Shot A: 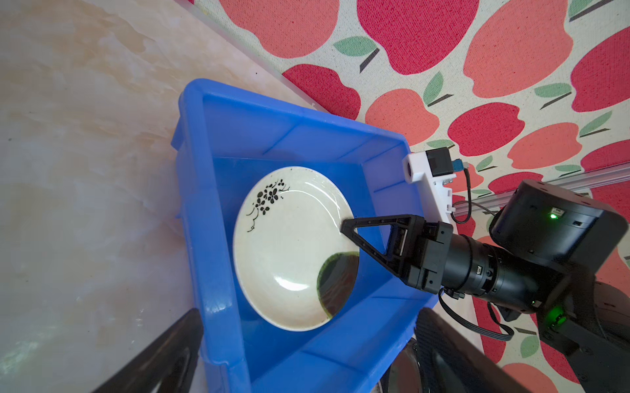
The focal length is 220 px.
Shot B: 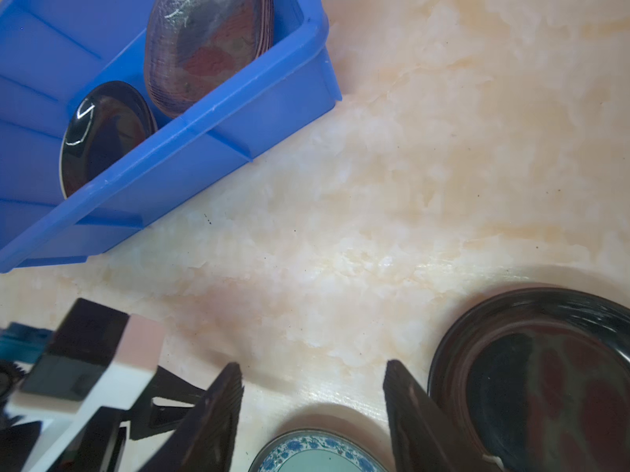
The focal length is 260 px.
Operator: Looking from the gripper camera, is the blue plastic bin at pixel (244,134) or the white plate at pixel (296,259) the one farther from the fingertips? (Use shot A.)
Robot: The blue plastic bin.
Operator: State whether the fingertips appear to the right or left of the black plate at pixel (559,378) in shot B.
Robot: Left.
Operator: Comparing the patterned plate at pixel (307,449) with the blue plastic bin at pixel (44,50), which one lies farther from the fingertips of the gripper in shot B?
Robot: The blue plastic bin.
